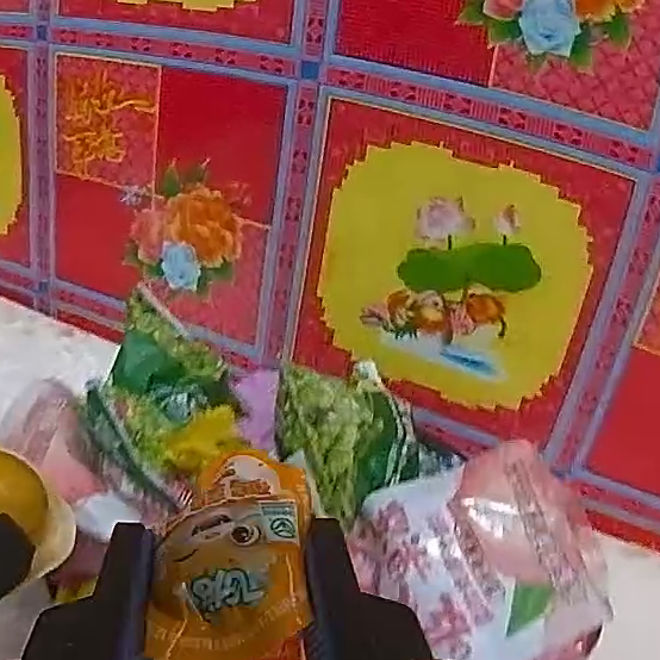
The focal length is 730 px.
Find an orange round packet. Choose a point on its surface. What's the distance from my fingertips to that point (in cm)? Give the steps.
Where the fingertips would meet: at (238, 553), depth: about 12.9 cm
Orange round packet: at (226, 587), depth: about 10.0 cm
Forward = object depth - fingertip depth = 10.0 - 12.9 = -2.9 cm
Right of the fingertips: about -0.2 cm
Down from the fingertips: about -0.3 cm
Straight-line distance = sqrt(forward^2 + right^2 + down^2) = sqrt((-2.9)^2 + (-0.2)^2 + (-0.3)^2) = 2.9 cm
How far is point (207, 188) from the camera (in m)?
0.338
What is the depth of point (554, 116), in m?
0.248
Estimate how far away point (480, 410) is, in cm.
31.5
